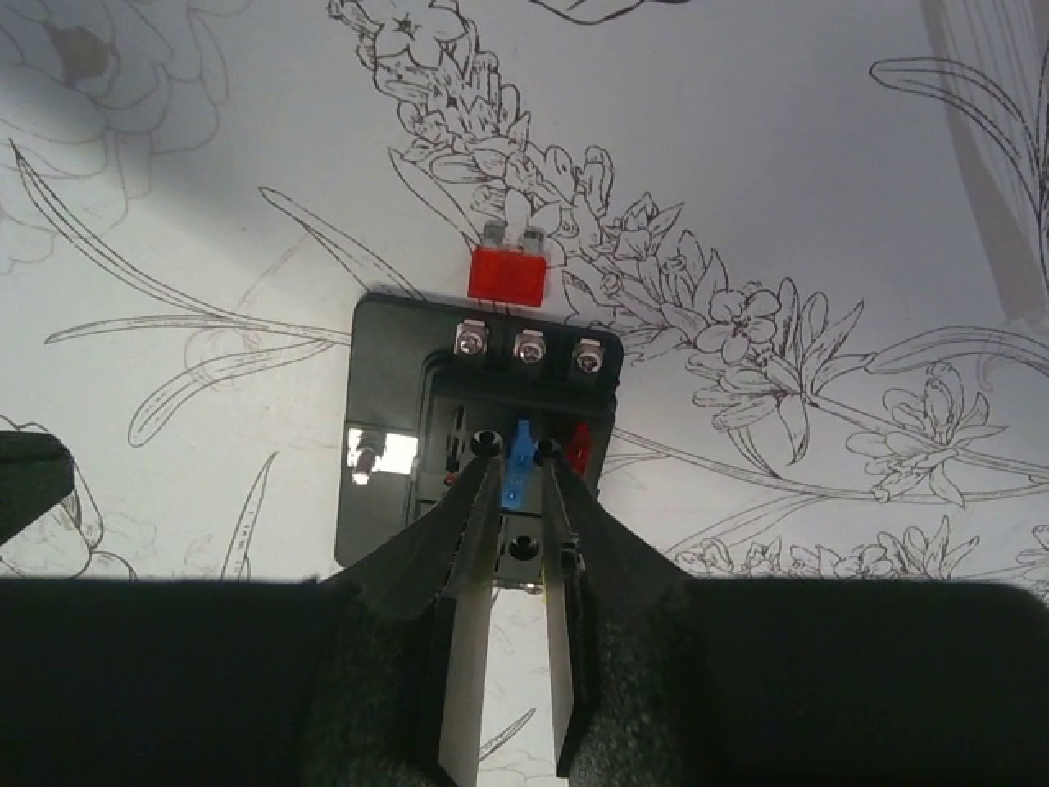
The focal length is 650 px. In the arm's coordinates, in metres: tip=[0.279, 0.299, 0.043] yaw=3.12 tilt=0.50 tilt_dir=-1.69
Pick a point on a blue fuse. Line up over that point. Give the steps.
Blue fuse: pixel (522, 450)
Going straight down, the gripper lands at: (504, 455)
Gap right in the picture ~ 0.005 m
Gap up in the picture ~ 0.002 m
Picture right, in the arm's axes = (cos(yaw), sin(yaw)) = (cos(3.12), sin(3.12)) = (-1.000, 0.022)
Picture up, in the arm's axes = (-sin(yaw), cos(yaw)) = (-0.022, -1.000)
Move = gap right * picture right + gap up * picture up = 0.005 * (-1.000, 0.022) + 0.002 * (-0.022, -1.000) = (-0.005, -0.002) m
New position = tip + move = (0.279, 0.299) + (-0.005, -0.002) = (0.274, 0.297) m
Length of the move = sqrt((-0.005)**2 + (-0.002)**2) = 0.005 m
Lined up to begin with (within 0.02 m)? 0.005 < 0.02, so yes
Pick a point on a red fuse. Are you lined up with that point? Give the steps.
Red fuse: pixel (504, 274)
Going straight down, the gripper lands at: (504, 455)
Gap right in the picture ~ 0.001 m
Gap up in the picture ~ 0.040 m
Picture right, in the arm's axes = (cos(yaw), sin(yaw)) = (cos(3.12), sin(3.12)) = (-1.000, 0.022)
Picture up, in the arm's axes = (-sin(yaw), cos(yaw)) = (-0.022, -1.000)
Move = gap right * picture right + gap up * picture up = 0.001 * (-1.000, 0.022) + 0.040 * (-0.022, -1.000) = (-0.002, -0.040) m
New position = tip + move = (0.279, 0.299) + (-0.002, -0.040) = (0.277, 0.259) m
Length of the move = sqrt((-0.002)**2 + (-0.040)**2) = 0.040 m
Lined up (within 0.02 m)? 0.040 >= 0.02, so no
